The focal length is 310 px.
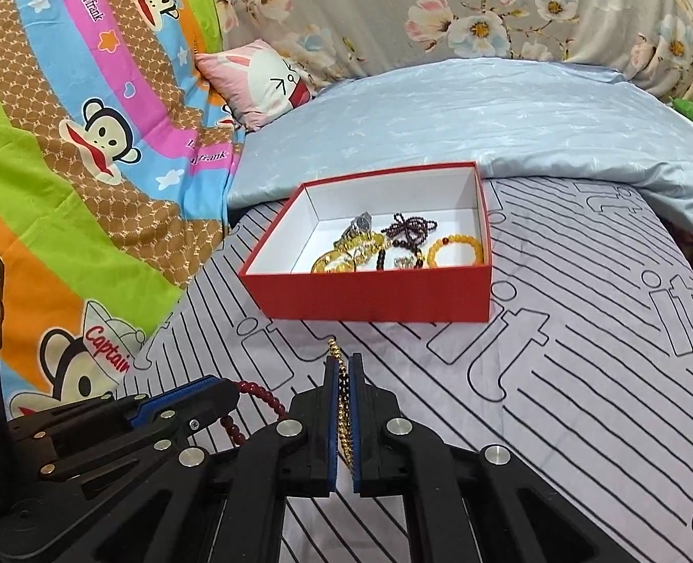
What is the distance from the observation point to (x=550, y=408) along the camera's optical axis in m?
0.18

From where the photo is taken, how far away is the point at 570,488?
0.13 metres

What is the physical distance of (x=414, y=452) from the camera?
66mm

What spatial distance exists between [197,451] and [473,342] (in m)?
0.23

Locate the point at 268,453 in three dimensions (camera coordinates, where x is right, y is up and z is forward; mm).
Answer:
(-19, -41, 66)

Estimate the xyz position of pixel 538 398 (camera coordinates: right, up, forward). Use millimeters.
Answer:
(140, -85, 187)

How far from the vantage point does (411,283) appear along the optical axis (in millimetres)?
235

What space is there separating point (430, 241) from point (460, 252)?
0.131 feet

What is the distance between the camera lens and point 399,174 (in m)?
0.36

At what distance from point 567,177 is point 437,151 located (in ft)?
0.67

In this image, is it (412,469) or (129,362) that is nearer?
(412,469)

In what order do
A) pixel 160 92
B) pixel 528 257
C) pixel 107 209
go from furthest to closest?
pixel 160 92
pixel 107 209
pixel 528 257

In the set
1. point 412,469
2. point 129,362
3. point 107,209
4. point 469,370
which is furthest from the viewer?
point 107,209

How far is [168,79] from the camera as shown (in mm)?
604

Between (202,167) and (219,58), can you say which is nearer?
(202,167)

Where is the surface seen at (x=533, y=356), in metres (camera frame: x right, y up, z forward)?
(0.148, -0.058, 0.212)

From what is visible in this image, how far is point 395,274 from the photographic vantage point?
0.23m

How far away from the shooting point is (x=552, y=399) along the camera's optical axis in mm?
181

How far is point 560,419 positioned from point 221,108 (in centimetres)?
104.0

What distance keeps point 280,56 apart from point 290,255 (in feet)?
3.31

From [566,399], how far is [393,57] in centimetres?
117.2

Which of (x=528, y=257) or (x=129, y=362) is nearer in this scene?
(x=528, y=257)

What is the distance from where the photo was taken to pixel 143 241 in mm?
453
